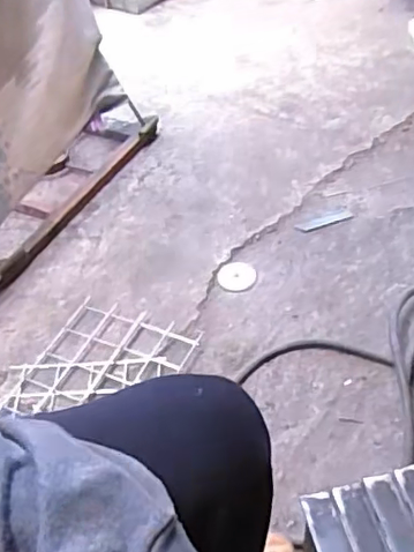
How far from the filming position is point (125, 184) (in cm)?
140.0

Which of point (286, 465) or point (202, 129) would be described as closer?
point (286, 465)

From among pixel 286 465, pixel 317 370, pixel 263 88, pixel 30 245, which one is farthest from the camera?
pixel 263 88

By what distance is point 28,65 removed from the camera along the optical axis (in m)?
1.152

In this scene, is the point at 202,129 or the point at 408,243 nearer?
the point at 408,243

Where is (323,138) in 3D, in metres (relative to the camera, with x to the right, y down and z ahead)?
(0.276, -0.326, 1.506)

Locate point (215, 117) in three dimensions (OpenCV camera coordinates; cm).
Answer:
(2.0, -39.0, 158.1)

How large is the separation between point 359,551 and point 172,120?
1272 millimetres

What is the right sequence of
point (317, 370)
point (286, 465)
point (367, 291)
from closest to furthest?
point (286, 465)
point (317, 370)
point (367, 291)

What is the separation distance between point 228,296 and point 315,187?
0.358m

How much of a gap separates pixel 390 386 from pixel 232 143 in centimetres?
72.9

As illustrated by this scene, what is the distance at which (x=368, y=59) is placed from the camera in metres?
1.709

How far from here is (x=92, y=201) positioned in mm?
1365

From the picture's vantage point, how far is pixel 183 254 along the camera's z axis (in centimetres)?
123.0

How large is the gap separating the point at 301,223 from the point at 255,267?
152mm

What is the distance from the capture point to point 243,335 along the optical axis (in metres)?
1.086

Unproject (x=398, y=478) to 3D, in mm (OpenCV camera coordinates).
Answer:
(147, 155, 485)

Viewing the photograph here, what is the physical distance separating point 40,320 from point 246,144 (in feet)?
2.115

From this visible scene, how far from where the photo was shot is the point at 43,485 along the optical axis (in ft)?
1.083

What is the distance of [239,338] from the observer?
1.081 meters

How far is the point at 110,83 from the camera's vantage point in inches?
56.13

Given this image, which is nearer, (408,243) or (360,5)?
(408,243)

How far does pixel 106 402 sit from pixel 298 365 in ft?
2.060
